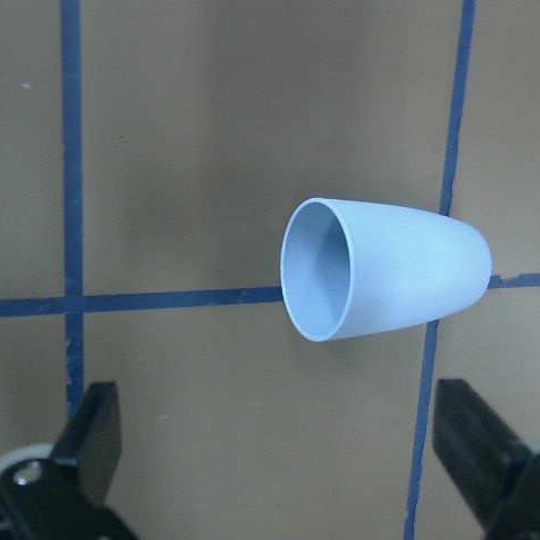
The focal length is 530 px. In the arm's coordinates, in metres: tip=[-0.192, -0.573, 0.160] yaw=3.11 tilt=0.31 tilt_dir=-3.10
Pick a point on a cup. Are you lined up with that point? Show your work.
Cup: pixel (381, 270)
Where the gripper would land: (181, 287)
Error right in the picture ≈ 0.085 m
Error up in the picture ≈ 0.018 m
Picture right, in the arm's axes = (cos(yaw), sin(yaw)) = (cos(3.11), sin(3.11)) = (-1.000, 0.032)
Picture up, in the arm's axes = (-sin(yaw), cos(yaw)) = (-0.032, -1.000)
Move = error right × picture right + error up × picture up = 0.085 × (-1.000, 0.032) + 0.018 × (-0.032, -1.000) = (-0.086, -0.015) m
Goal = tip + move = (-0.192, -0.573) + (-0.086, -0.015) = (-0.278, -0.588) m
Distance to move = √((-0.086)² + (-0.015)²) = 0.087 m
Lined up (within 0.02 m)? 0.087 ≥ 0.02, so no
